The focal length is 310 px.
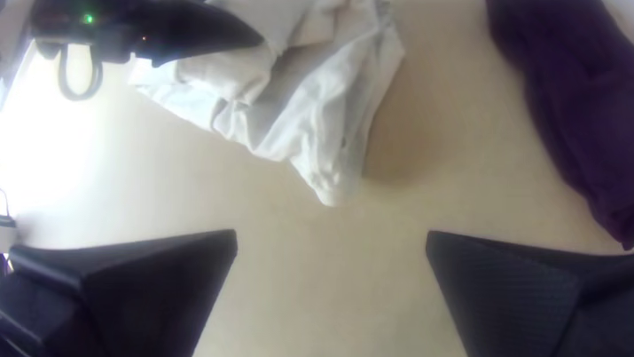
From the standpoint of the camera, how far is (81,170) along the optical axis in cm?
34.2

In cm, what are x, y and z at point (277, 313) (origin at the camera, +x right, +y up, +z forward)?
(-3.7, -12.3, 25.9)

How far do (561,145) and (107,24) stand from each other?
378 mm

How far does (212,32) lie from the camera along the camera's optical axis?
181 millimetres

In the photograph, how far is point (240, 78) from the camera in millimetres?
231

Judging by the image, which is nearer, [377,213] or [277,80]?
[377,213]

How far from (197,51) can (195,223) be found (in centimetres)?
17.3

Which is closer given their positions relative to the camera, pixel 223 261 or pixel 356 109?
pixel 223 261

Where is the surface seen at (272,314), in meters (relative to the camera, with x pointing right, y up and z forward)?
(-0.042, -0.125, 0.259)

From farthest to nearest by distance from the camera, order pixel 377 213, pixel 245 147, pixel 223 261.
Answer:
pixel 245 147 → pixel 377 213 → pixel 223 261

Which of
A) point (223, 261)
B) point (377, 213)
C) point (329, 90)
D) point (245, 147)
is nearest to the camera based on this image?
point (223, 261)

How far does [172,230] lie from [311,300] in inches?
6.33

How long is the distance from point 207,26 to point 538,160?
11.82 inches

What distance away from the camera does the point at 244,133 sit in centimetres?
25.6

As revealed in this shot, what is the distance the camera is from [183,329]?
0.073m

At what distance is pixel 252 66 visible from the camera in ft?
0.738

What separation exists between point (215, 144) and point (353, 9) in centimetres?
19.0

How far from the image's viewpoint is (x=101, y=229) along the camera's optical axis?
0.317 meters

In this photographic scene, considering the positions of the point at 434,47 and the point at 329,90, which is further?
the point at 434,47

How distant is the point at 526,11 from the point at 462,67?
0.098 m

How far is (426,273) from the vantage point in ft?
0.786

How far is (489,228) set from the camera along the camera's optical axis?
0.765ft

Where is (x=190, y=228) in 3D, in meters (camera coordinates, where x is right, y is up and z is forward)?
(-0.129, -0.052, 0.289)
